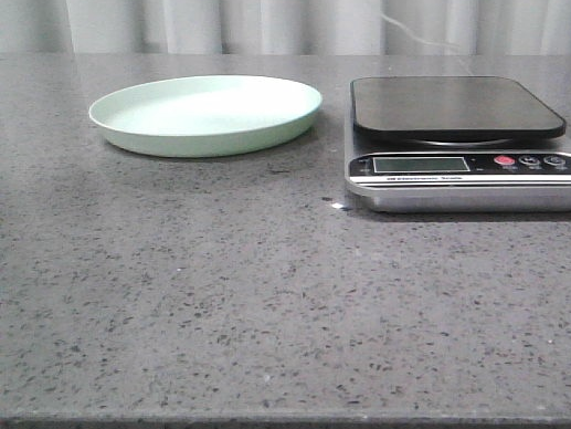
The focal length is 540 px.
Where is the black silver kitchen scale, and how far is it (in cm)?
(441, 157), 32.6 cm
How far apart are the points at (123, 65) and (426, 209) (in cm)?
64.3
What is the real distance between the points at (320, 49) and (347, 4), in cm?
10.1
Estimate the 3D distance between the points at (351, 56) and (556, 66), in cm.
28.9
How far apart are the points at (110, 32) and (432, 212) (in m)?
0.650
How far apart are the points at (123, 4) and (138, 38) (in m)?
0.057
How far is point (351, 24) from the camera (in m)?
0.757
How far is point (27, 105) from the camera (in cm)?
81.1
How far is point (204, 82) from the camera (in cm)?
52.8
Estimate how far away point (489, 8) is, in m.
0.792
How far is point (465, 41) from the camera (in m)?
0.756
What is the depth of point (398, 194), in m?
0.286
